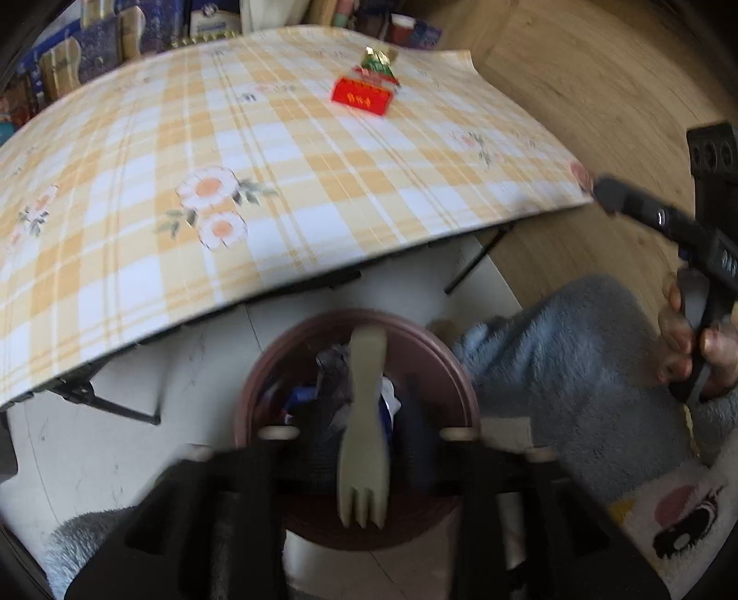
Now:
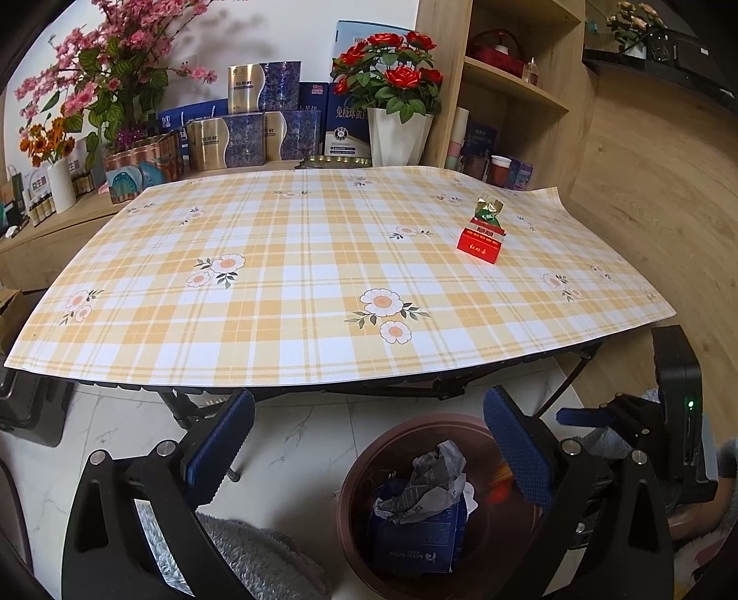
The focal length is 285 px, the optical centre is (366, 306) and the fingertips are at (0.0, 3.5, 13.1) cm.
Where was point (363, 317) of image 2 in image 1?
[177, 218]
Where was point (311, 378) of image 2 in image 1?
[111, 340]
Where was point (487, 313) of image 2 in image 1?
[369, 178]
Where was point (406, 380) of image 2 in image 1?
[239, 306]
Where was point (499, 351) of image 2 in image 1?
[389, 234]
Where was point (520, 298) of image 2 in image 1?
[420, 158]
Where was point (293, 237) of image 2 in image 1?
[115, 136]
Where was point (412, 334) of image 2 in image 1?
[248, 228]
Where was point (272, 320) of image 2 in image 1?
[73, 263]
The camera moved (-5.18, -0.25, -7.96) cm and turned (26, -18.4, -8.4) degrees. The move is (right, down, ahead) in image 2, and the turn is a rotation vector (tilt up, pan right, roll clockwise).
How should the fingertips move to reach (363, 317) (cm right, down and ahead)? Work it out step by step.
Same point in image 1: (177, 218)
Lens distortion: too large to triangulate
Depth: about 24.5 cm
Right of the camera = (x - centre x) * depth / focal length = (363 - 366) * 24.5 / 285 = -0.3 cm
Down from the camera = (y - centre y) * depth / focal length = (317 - 306) * 24.5 / 285 = 0.9 cm
From the fingertips = (right, down, depth) - fingertips = (-0.3, 0.9, 24.5) - (0.0, 3.5, 13.1) = (-0.3, -2.6, 11.4) cm
Between the fingers? no
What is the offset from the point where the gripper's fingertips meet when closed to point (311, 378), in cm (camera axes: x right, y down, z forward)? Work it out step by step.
Same point in image 1: (111, 340)
Lens distortion: too large to triangulate
Depth: about 19.2 cm
Right of the camera: about -3.9 cm
Down from the camera: about 5.0 cm
From the fingertips = (right, down, depth) - fingertips = (-3.9, 5.0, 19.2) - (0.0, 3.5, 13.1) = (-3.9, 1.5, 6.1) cm
Between the fingers? no
